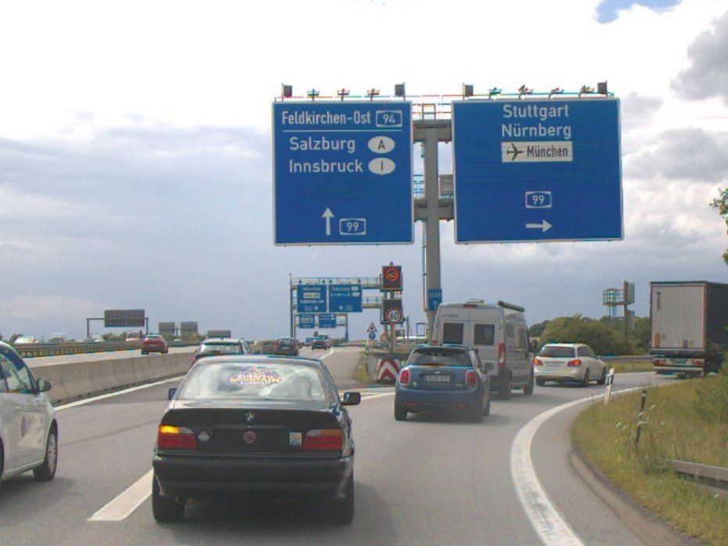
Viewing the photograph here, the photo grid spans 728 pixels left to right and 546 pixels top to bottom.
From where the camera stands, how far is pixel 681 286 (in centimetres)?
5460

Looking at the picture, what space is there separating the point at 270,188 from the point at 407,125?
244 inches

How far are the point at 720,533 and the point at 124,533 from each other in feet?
15.2

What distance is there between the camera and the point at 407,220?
171ft

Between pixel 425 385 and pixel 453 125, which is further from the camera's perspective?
pixel 453 125

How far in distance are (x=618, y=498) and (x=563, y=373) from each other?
3249 cm

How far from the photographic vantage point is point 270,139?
51.7 meters

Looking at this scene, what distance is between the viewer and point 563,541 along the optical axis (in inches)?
378

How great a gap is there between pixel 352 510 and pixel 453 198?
139ft

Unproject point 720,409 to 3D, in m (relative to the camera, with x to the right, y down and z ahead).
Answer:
(7.46, 2.73, 26.38)

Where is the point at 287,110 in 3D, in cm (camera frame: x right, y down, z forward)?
(-314, -634, 5227)

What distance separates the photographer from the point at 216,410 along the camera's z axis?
31.2 ft

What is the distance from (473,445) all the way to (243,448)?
9066mm

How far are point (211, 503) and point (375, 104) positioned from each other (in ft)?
141

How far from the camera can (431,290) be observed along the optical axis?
5255 centimetres

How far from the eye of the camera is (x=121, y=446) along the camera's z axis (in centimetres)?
1766

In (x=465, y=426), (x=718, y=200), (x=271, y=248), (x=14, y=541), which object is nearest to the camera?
(x=14, y=541)

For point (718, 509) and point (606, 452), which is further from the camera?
point (606, 452)

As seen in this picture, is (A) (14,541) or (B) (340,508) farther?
(B) (340,508)

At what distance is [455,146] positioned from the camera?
52476 mm

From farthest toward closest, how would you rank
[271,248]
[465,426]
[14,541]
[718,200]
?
[271,248] > [718,200] > [465,426] > [14,541]

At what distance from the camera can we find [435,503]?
11.8 m

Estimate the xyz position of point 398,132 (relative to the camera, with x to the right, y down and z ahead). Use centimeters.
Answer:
(143, -547, 5238)
